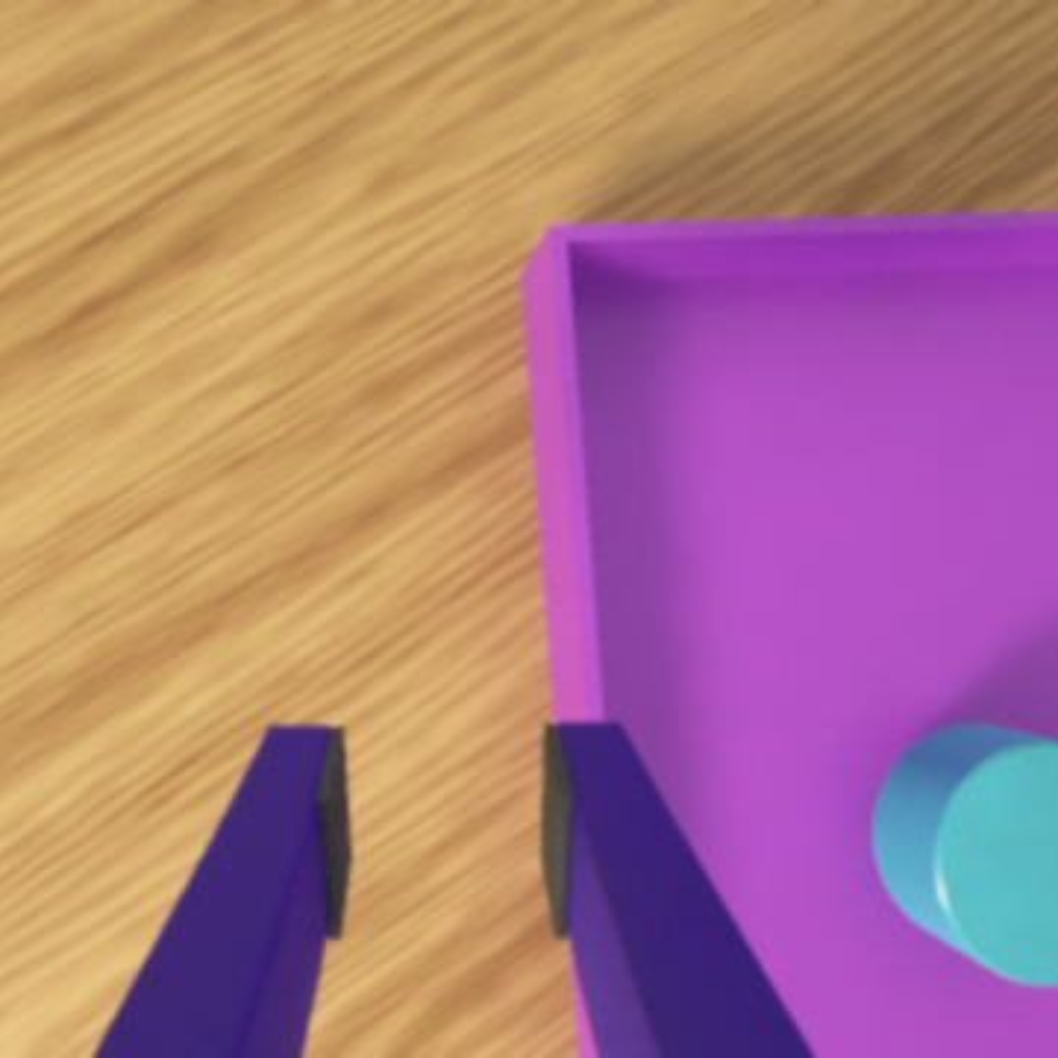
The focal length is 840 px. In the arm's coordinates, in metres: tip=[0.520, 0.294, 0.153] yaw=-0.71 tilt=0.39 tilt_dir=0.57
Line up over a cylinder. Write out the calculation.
Cylinder: at (1018, 850)
Spot straight below the gripper: (399, 694)
Offset right in the image ~ 0.140 m
Offset up in the image ~ -0.037 m
Image right, in the arm's axes = (cos(yaw), sin(yaw)) = (cos(-0.71), sin(-0.71)) = (0.758, -0.652)
Image up, in the arm's axes = (-sin(yaw), cos(yaw)) = (0.652, 0.758)
Move = offset right * image right + offset up * image up = 0.140 * (0.758, -0.652) + (-0.037) * (0.652, 0.758) = (0.082, -0.119) m
Target = tip + move = (0.520, 0.294) + (0.082, -0.119) = (0.602, 0.175) m
Distance to move = sqrt(0.082**2 + (-0.119)**2) = 0.145 m
Already lined up (within 0.02 m)? 0.145 >= 0.02, so no
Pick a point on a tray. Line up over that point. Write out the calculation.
Tray: at (977, 559)
Spot straight below the gripper: (399, 694)
Offset right in the image ~ 0.153 m
Offset up in the image ~ 0.030 m
Image right, in the arm's axes = (cos(yaw), sin(yaw)) = (cos(-0.71), sin(-0.71)) = (0.758, -0.652)
Image up, in the arm's axes = (-sin(yaw), cos(yaw)) = (0.652, 0.758)
Move = offset right * image right + offset up * image up = 0.153 * (0.758, -0.652) + 0.030 * (0.652, 0.758) = (0.136, -0.077) m
Target = tip + move = (0.520, 0.294) + (0.136, -0.077) = (0.656, 0.217) m
Distance to move = sqrt(0.136**2 + (-0.077)**2) = 0.156 m
Already lined up (within 0.02 m)? 0.156 >= 0.02, so no
